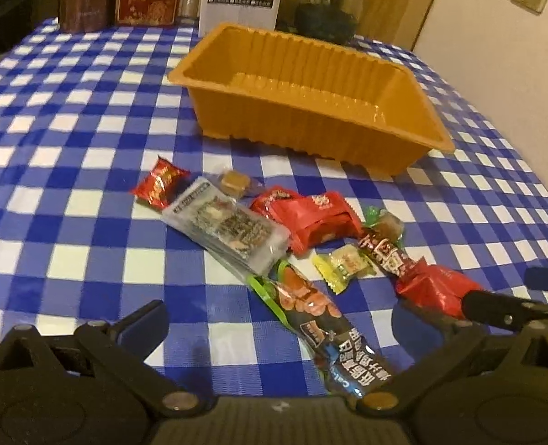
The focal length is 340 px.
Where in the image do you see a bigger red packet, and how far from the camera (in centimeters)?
[318,220], 24.6 centimeters

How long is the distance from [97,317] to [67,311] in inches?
0.83

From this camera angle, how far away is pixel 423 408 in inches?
2.14

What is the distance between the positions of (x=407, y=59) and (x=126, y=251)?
0.728 m

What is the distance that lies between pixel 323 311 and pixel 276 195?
0.355 ft

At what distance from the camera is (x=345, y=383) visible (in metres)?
0.174

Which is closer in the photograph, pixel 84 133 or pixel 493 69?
pixel 84 133

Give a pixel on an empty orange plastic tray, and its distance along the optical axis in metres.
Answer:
(290,124), 0.303 metres

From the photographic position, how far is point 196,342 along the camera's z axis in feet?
0.620

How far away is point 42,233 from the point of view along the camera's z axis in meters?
0.208

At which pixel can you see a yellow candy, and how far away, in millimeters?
[345, 265], 236 millimeters

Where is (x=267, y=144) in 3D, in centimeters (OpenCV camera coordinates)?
(-0.7, -7.8, 33.3)

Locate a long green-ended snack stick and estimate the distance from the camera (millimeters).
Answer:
(313, 320), 191 millimeters

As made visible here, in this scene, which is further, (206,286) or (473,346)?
(206,286)

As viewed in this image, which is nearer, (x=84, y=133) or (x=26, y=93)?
(x=84, y=133)

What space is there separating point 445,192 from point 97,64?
18.74 inches

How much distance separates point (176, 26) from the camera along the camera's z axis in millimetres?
534

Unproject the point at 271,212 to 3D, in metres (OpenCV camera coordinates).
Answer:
(-0.002, -0.007, 0.259)

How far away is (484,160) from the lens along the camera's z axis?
0.429 meters

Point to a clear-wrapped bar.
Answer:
(226, 224)

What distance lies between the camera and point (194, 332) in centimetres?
19.3

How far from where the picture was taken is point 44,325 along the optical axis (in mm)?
167
